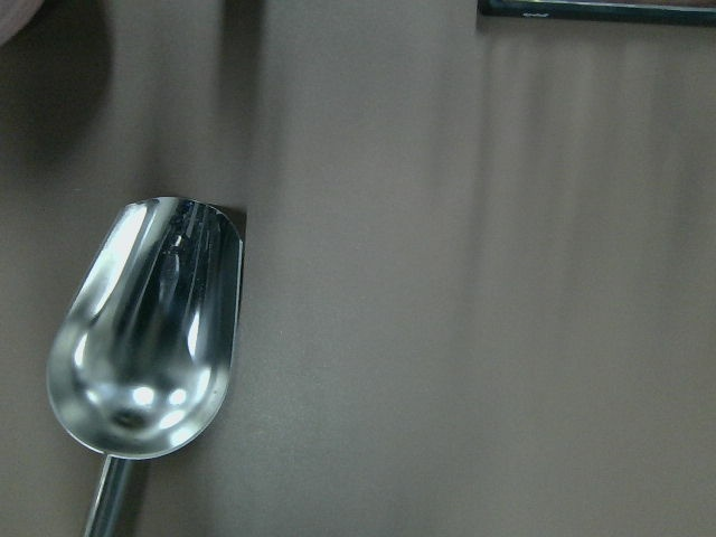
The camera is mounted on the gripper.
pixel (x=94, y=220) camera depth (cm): 31.2
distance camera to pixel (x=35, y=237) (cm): 30.8
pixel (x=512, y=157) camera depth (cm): 34.1
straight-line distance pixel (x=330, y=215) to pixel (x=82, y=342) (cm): 16.2
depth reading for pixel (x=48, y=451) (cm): 33.0
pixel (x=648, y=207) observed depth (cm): 36.1
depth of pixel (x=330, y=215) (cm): 33.1
